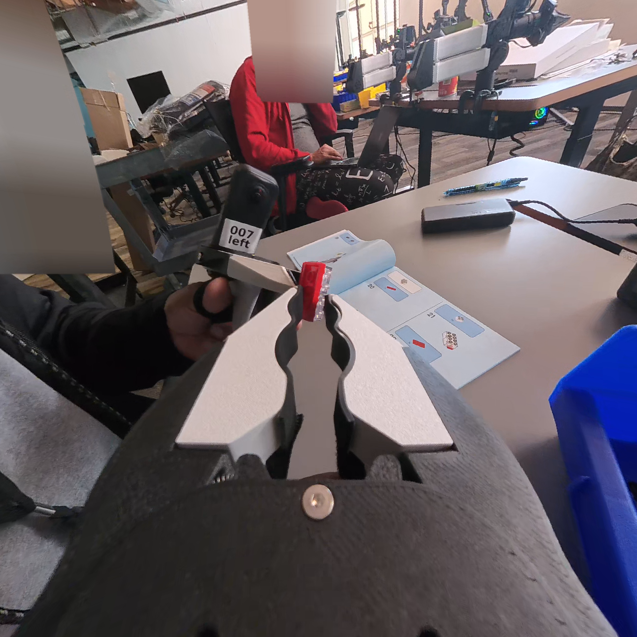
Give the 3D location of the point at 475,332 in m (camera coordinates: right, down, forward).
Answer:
(0.169, 0.016, 0.289)

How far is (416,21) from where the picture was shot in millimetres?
4621

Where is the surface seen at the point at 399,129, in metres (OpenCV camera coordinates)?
(1.327, -3.086, 4.373)

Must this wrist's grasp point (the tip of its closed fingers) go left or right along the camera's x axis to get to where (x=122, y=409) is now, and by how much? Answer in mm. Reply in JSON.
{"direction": "left", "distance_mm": 244}

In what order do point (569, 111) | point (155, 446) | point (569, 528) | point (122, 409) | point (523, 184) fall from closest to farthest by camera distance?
point (155, 446), point (569, 528), point (122, 409), point (523, 184), point (569, 111)

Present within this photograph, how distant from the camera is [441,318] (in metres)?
0.313

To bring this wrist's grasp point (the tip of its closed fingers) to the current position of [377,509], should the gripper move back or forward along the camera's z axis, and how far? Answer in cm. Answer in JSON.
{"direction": "back", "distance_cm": 10.3}

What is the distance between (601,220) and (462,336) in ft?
0.989

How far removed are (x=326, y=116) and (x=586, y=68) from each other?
3.321 feet

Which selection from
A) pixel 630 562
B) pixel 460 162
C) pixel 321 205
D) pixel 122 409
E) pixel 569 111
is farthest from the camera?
pixel 569 111

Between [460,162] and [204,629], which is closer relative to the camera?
[204,629]

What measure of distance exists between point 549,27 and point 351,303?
4.294 ft

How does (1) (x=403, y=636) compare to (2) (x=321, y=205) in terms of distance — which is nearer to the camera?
(1) (x=403, y=636)

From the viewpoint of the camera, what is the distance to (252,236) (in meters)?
0.287

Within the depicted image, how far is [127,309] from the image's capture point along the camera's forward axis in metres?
0.313

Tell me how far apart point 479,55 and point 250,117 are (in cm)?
86.6

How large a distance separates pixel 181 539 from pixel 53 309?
0.406 m

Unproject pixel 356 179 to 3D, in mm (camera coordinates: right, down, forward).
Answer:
(162, -587, 1127)

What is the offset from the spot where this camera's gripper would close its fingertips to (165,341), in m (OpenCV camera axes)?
(-0.164, 0.040, 0.135)

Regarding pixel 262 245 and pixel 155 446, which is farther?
pixel 262 245

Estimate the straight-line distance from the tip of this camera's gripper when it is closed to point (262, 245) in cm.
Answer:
44.2

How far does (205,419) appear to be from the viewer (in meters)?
0.069

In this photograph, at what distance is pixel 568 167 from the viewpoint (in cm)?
50.4

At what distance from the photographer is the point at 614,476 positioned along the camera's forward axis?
0.144 m

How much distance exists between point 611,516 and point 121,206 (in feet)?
9.565

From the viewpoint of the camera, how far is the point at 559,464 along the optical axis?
193 millimetres

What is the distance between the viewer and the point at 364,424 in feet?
0.227
